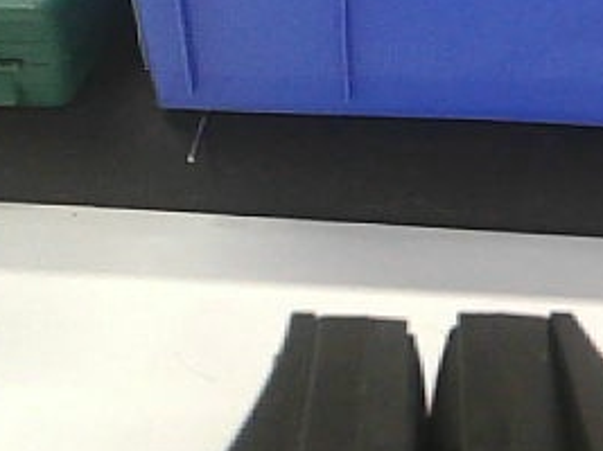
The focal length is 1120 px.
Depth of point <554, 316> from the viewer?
12.1 cm
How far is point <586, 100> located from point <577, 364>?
58.7 cm
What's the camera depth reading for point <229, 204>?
70.8 cm
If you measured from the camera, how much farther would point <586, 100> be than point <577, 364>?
56.0 cm
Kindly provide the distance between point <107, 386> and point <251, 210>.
15.5 cm
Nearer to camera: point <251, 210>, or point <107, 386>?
point <107, 386>
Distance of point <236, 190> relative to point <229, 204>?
0.9 cm
